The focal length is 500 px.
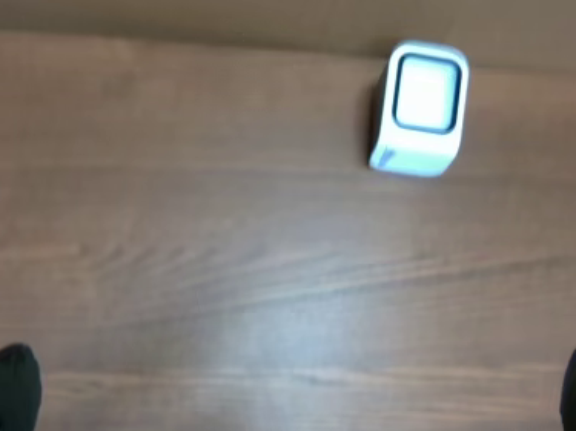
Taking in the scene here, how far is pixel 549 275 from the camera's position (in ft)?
1.843

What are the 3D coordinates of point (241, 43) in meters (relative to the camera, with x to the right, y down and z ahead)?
(-0.056, -0.212, 0.606)

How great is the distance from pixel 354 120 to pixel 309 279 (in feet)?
0.661

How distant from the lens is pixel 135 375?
476 mm

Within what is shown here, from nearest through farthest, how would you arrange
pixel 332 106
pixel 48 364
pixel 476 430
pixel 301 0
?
pixel 48 364, pixel 476 430, pixel 301 0, pixel 332 106

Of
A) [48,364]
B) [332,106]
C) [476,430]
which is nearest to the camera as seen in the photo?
[48,364]

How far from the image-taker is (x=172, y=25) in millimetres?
580

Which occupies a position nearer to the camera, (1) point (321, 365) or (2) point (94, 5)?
(1) point (321, 365)

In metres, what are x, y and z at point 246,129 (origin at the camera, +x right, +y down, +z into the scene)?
(-0.047, -0.099, 0.571)

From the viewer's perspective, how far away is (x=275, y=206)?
0.547 m

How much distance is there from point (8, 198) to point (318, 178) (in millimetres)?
325

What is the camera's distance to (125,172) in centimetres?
53.7

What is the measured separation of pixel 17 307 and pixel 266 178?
0.910 ft

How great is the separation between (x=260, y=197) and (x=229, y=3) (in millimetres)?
219

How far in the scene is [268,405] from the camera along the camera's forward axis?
48.3 cm

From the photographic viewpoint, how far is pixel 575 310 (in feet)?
1.812

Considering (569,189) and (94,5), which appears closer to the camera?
(94,5)

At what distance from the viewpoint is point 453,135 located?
0.528 meters

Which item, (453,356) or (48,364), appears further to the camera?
(453,356)

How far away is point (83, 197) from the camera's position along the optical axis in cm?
52.3

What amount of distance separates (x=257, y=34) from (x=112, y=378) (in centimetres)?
41.1

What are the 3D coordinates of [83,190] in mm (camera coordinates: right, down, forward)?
(-214, -26, 524)

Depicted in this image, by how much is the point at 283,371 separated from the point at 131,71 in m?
0.376
